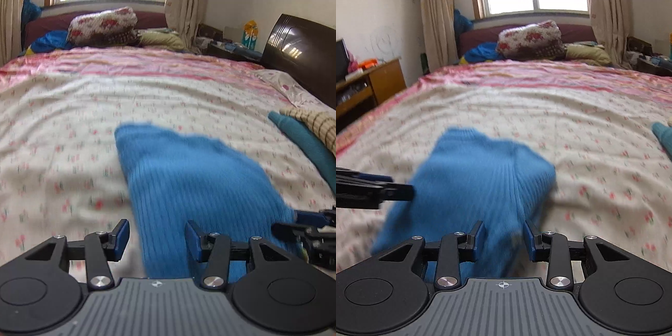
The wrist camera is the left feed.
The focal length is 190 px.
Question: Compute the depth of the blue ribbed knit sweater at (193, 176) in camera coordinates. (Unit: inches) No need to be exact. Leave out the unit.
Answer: 8

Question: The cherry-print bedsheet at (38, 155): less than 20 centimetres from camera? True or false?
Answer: false

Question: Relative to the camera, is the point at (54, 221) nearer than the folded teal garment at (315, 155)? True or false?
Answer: true

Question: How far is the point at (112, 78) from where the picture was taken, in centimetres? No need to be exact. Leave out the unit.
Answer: 54

